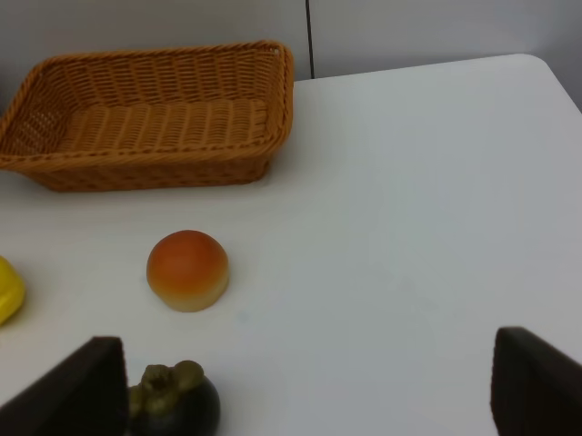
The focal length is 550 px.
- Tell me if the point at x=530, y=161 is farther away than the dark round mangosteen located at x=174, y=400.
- yes
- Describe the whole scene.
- An empty brown woven basket sits at the back left of a white table. In front of it are a round orange-brown item that looks like a bun, a dark round item like a mangosteen, and part of a yellow object at the left edge. Two blurry dark gripper tips show at the bottom.
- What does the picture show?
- A white table with an empty brown woven basket and a few food-like items, seen from a gripper's camera.
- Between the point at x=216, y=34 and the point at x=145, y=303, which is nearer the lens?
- the point at x=145, y=303
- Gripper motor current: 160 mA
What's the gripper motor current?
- 160 mA
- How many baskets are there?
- There is one basket.
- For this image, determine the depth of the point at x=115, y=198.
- 22.2 inches
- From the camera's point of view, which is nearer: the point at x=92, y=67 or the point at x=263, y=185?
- the point at x=263, y=185
